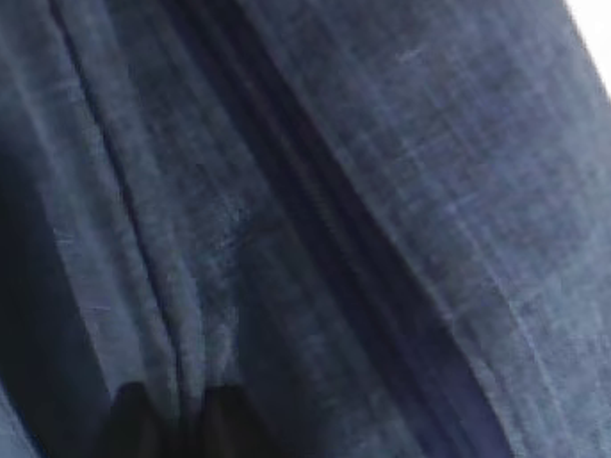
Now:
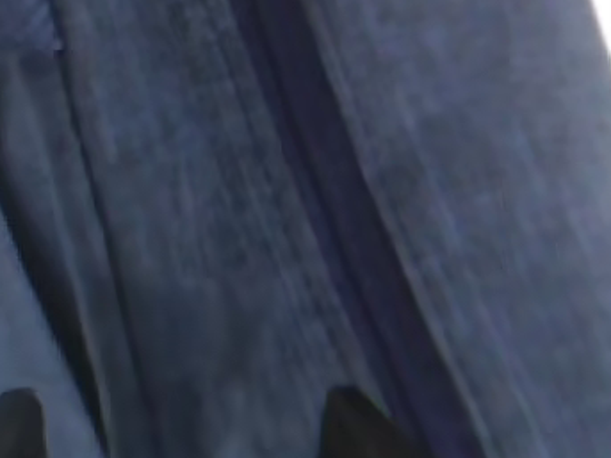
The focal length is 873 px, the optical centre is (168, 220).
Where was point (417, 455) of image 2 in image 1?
on the gripper
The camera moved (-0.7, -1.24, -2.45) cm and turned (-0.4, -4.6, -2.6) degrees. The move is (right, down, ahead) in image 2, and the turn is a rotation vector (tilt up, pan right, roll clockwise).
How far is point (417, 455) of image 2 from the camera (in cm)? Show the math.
In image 1: it moves with the camera, so can't triangulate
Depth ≈ 9.8 cm
